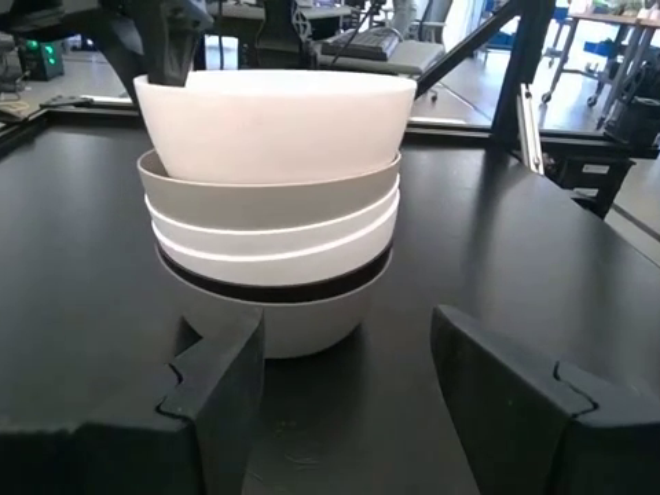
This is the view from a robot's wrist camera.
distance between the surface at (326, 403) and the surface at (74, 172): 437 millimeters.
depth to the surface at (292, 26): 619 millimeters.
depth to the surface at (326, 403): 264 millimeters.
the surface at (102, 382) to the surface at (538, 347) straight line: 295 millimeters.
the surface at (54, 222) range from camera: 414 millimeters.
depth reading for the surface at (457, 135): 754 millimeters.
